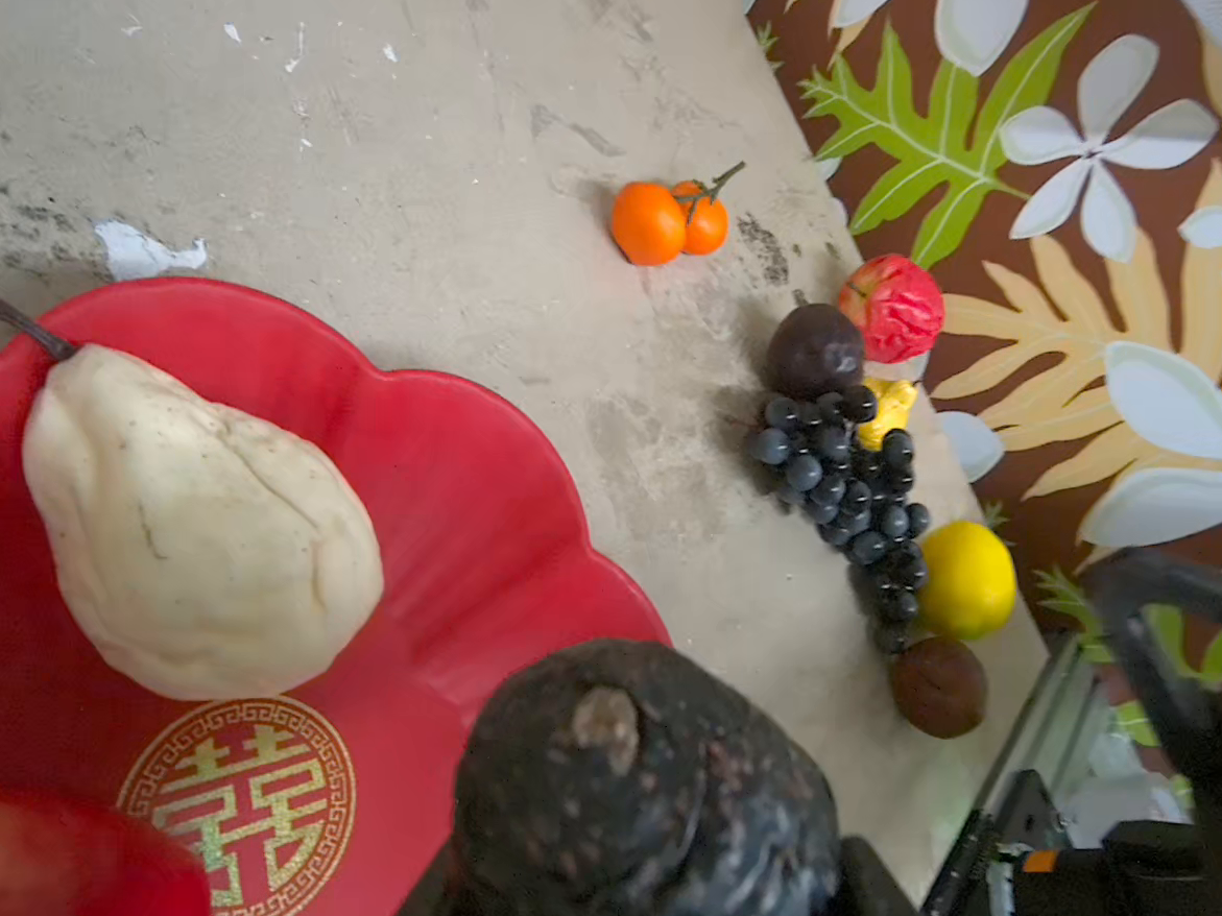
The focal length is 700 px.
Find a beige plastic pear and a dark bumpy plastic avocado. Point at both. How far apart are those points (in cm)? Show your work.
Beige plastic pear: pixel (211, 530), depth ≈ 15.7 cm
Dark bumpy plastic avocado: pixel (816, 343), depth ≈ 41.6 cm
Gap in the image plane ≈ 21.3 cm
Depth gap = 41.6 − 15.7 = 25.9 cm
Straight-line distance = √(gap in the image plane² + depth gap²) = √(21.3² + 25.9²) = 33.5 cm
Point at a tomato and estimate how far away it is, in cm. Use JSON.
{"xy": [649, 221], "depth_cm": 37.4}
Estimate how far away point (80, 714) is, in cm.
18.1
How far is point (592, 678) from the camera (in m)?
0.078
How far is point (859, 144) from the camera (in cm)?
68.8
